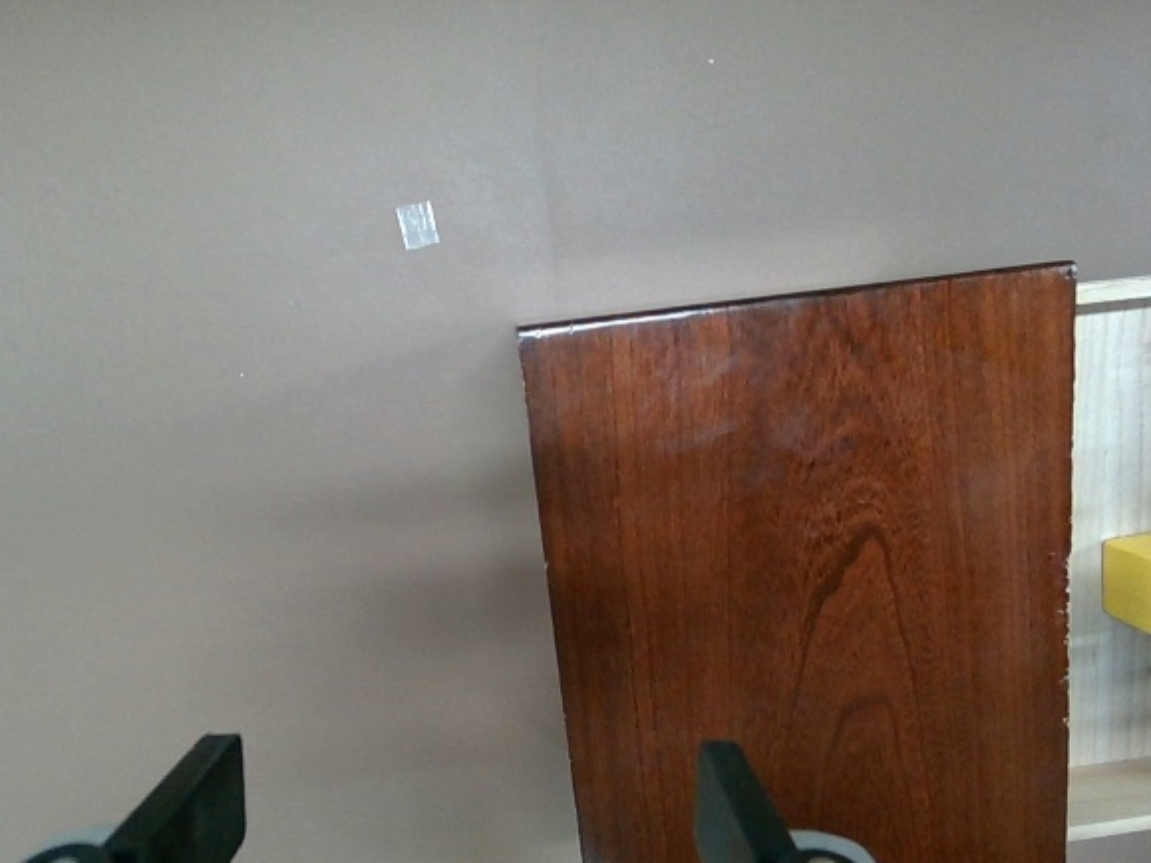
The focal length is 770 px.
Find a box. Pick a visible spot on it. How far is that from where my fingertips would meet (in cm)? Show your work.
Where the fingertips would meet: at (472, 757), depth ≈ 16.4 cm
Box: at (814, 597), depth ≈ 37.3 cm
Forward = object depth - fingertip depth = 37.3 - 16.4 = 20.9 cm
Right of the fingertips ≈ 15.2 cm
Down from the fingertips ≈ 0.2 cm
Total distance = sqrt(forward^2 + right^2 + down^2) = sqrt(20.9^2 + 15.2^2 + 0.2^2) = 25.8 cm
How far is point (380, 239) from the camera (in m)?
0.538
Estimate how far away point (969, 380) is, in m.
0.354
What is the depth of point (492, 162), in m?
0.530
